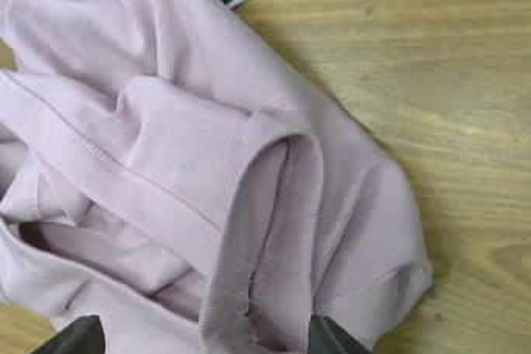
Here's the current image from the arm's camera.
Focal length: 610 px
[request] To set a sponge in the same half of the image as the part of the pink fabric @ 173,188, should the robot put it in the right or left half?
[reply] Left.
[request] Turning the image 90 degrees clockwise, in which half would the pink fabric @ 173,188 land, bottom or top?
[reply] Top.
